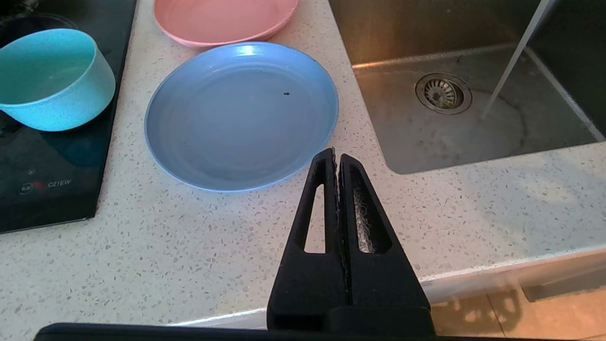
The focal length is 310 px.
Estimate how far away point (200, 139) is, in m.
0.328
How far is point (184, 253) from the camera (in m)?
0.275
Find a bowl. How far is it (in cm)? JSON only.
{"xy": [52, 78], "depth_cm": 36.0}
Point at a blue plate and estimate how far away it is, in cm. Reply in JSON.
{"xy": [241, 114], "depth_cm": 34.6}
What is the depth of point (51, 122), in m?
0.306
